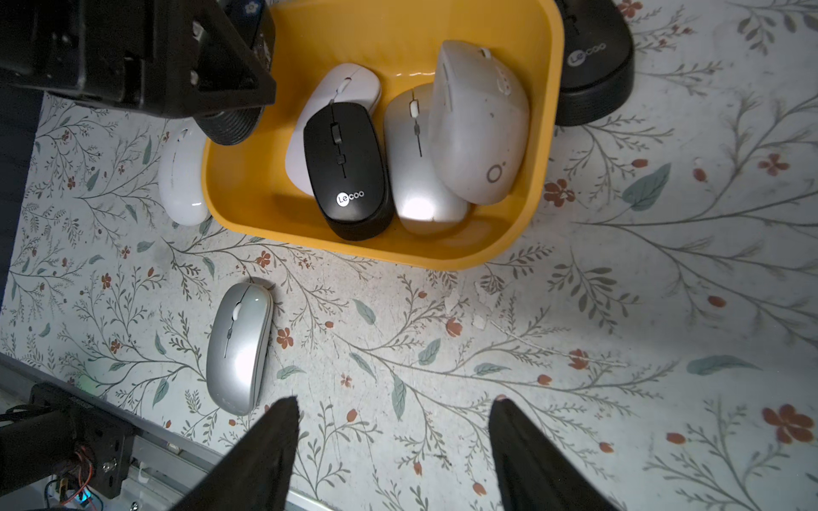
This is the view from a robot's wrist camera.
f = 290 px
Q: Hey, how wide's the grey mouse @ (237, 350)? Report lengths in centimetres. A rough figure will do.
A: 5 cm
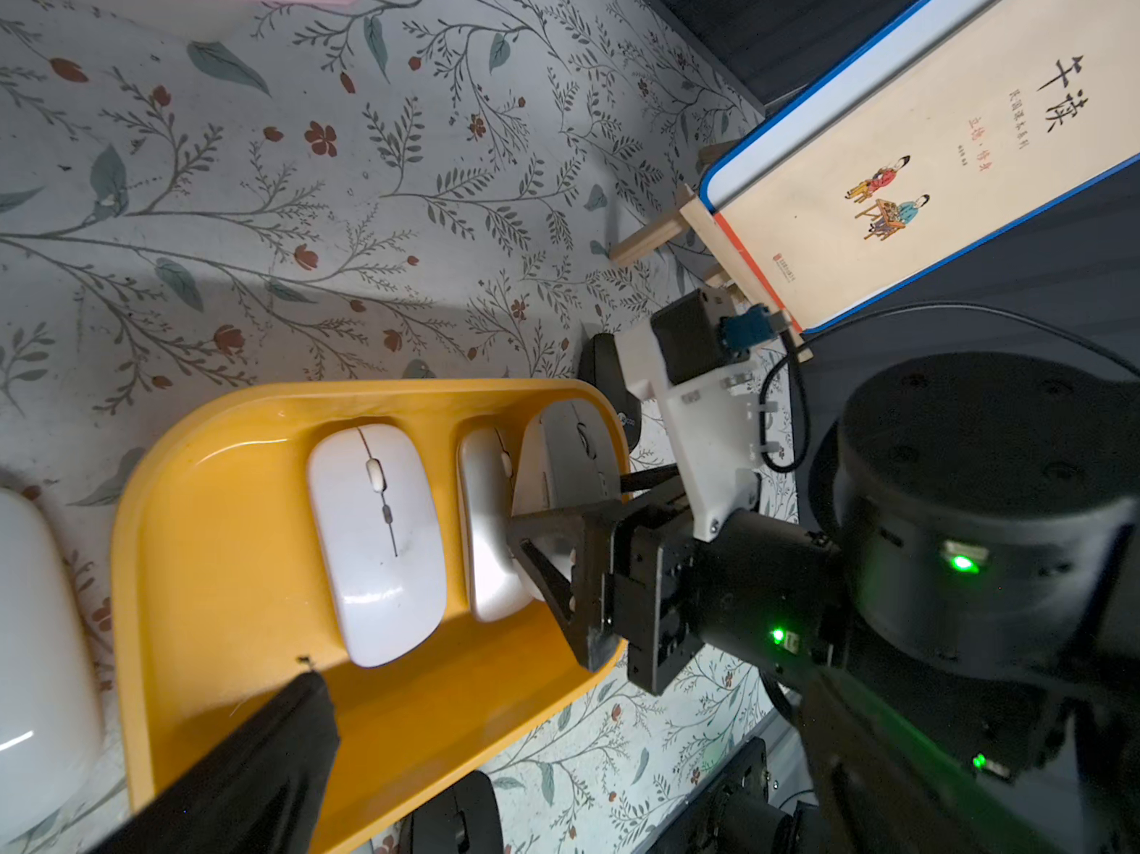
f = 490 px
Q: Hey, how wide's the white mouse @ (369, 481)? Report lengths in centimetres. A rough figure will do.
A: 5 cm
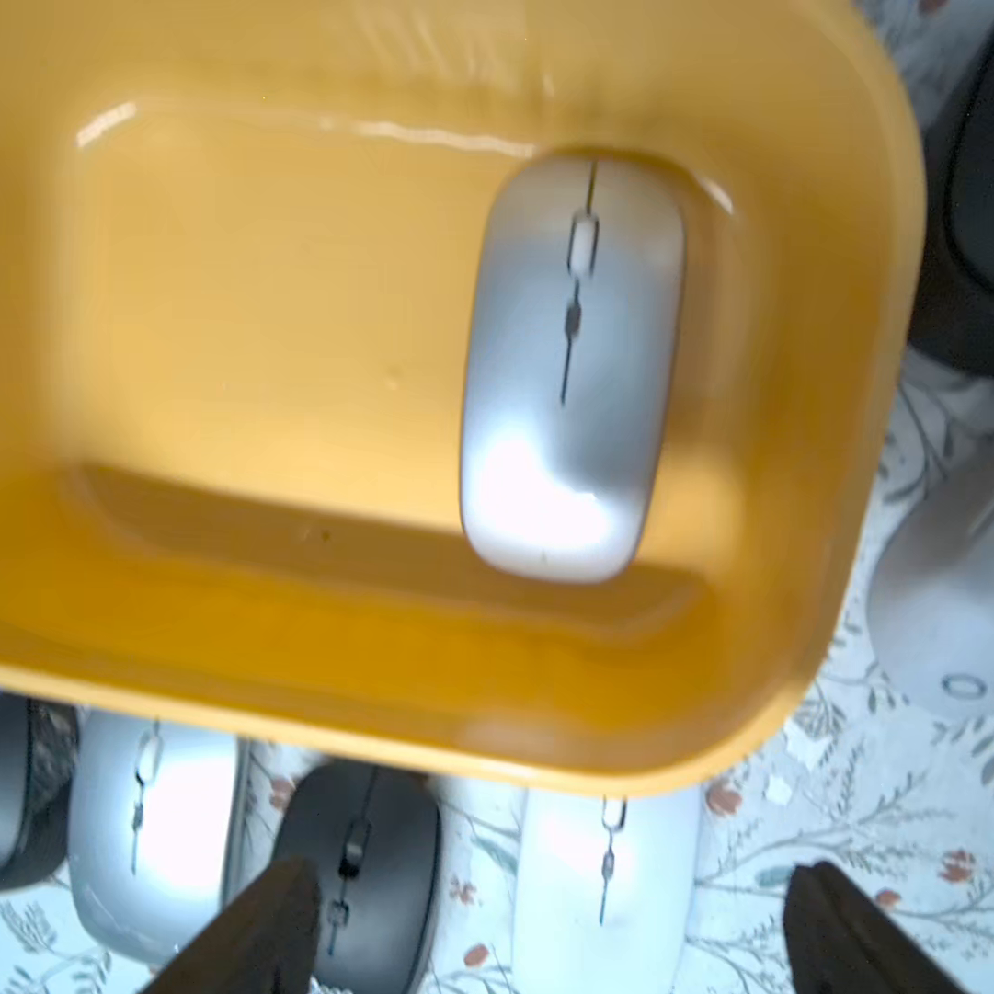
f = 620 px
Q: Hey, how wide's the silver mouse @ (580, 262)? Report lengths in centimetres. A rough figure will do.
A: 6 cm
